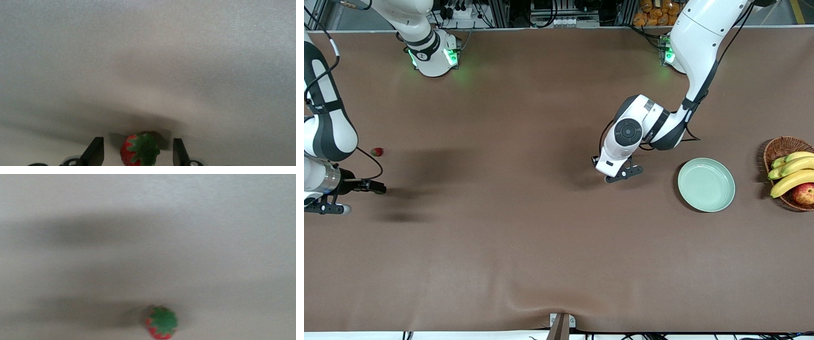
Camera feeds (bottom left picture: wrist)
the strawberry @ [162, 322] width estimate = 32 mm
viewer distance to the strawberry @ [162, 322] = 253 mm
